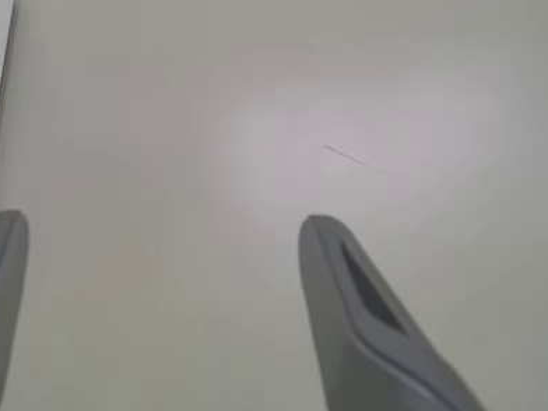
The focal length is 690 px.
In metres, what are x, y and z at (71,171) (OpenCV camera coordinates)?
(-0.151, -0.024, 0.500)

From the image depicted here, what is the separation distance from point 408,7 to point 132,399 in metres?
0.379

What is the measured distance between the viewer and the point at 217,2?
1.964ft

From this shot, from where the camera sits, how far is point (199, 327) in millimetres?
427

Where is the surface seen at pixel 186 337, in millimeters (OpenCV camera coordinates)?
(-53, 80, 424)

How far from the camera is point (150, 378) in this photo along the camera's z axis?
1.350 feet

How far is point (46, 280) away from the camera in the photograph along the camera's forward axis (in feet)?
1.472

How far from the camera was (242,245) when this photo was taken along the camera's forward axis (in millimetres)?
457

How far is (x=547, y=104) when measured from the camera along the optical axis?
0.512 metres

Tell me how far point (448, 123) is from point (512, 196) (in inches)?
2.70

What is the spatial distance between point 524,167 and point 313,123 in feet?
0.457

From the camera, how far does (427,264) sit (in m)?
0.445

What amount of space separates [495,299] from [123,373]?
8.63 inches

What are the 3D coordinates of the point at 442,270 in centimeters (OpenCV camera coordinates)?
(9.8, 3.7, 44.3)

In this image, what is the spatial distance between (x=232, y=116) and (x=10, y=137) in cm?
17.9

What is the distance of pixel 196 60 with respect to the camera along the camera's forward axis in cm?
55.9

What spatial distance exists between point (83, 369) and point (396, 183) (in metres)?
0.236

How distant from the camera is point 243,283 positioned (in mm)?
444
